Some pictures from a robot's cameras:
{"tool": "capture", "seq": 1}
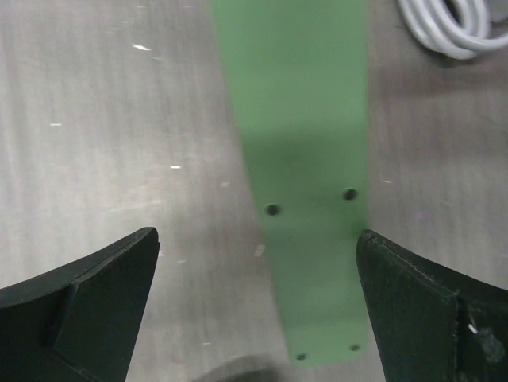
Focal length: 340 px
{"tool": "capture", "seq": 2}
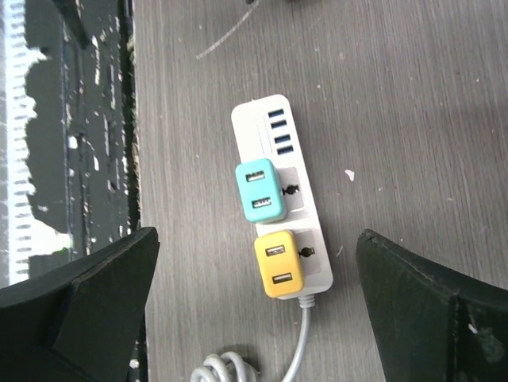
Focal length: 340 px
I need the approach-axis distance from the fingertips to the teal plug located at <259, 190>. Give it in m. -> 0.064m.
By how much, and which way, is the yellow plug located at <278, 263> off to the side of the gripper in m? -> Right 0.015m.
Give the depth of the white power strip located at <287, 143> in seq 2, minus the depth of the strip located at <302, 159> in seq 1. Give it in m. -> 0.143m.
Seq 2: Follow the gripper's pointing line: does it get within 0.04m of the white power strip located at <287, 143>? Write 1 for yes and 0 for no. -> 0
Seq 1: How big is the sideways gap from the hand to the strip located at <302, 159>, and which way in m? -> Right 0.018m.
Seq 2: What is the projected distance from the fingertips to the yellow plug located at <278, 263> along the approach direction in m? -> 0.025m.
